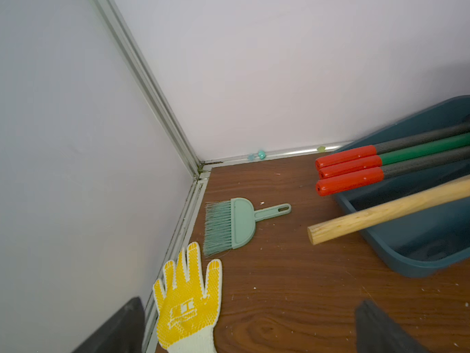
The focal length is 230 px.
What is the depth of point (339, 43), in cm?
43.6
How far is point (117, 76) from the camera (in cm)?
44.3
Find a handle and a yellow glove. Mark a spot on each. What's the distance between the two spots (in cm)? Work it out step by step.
Handle: pixel (279, 210), depth ≈ 49.1 cm
Yellow glove: pixel (188, 304), depth ≈ 40.4 cm
Difference in the image plane ≈ 22.1 cm
Depth difference = 49.1 - 40.4 = 8.7 cm
Distance = sqrt(difference in the image plane^2 + depth difference^2) = sqrt(22.1^2 + 8.7^2) = 23.8 cm
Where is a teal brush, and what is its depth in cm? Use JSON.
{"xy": [231, 217], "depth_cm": 50.2}
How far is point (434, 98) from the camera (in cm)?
47.7
